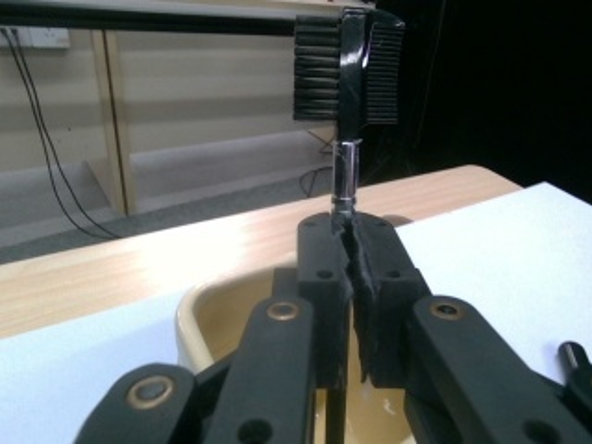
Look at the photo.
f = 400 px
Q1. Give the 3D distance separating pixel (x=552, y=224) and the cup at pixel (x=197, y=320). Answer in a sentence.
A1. The estimated distance from the cup at pixel (x=197, y=320) to pixel (x=552, y=224) is 43.4cm.

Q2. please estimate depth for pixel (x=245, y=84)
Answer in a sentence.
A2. From the viewpoint of this photo, pixel (x=245, y=84) is 144.5cm away.

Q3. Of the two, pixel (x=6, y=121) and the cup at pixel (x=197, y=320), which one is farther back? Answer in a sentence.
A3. Looking at pixel (x=6, y=121) and the cup at pixel (x=197, y=320), the one further back is pixel (x=6, y=121).

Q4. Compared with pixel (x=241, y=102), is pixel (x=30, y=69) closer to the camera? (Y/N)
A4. Y

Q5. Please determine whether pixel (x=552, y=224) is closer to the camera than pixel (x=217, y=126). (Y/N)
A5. Y

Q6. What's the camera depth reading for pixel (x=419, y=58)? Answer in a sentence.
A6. The z-distance from the camera to pixel (x=419, y=58) is 126.9cm.

